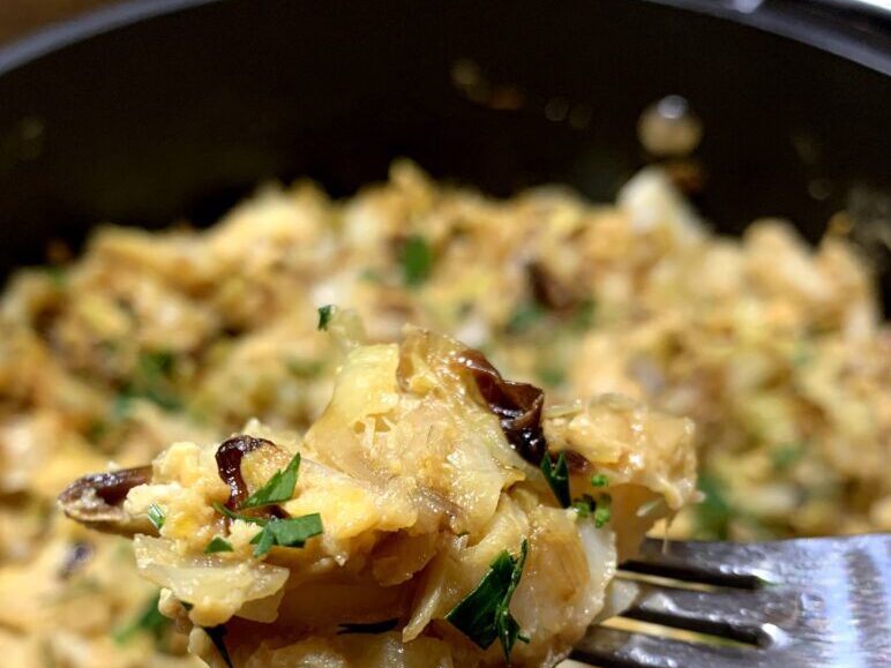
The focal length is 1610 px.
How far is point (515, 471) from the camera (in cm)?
15.2
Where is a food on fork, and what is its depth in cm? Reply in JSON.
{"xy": [390, 539], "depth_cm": 14.8}
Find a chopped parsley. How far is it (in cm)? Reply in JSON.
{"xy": [492, 605], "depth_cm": 14.8}
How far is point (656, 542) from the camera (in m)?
0.174
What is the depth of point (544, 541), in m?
0.152
